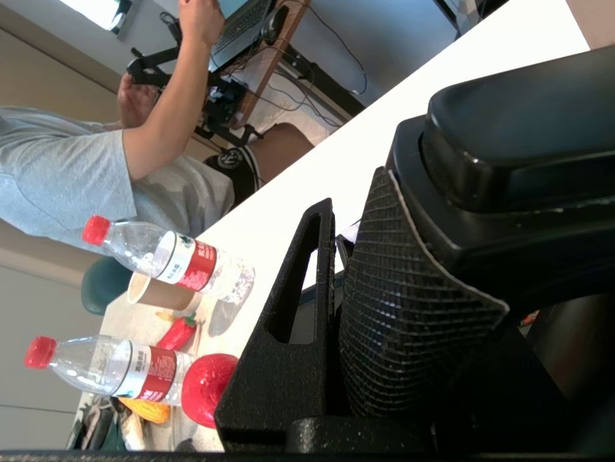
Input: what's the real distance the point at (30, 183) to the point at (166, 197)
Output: About 28.9 centimeters apart.
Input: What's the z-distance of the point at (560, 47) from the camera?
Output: 34.5 centimeters from the camera.
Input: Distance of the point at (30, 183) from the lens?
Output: Depth: 84.1 centimeters.
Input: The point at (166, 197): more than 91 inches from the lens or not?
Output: Nope.
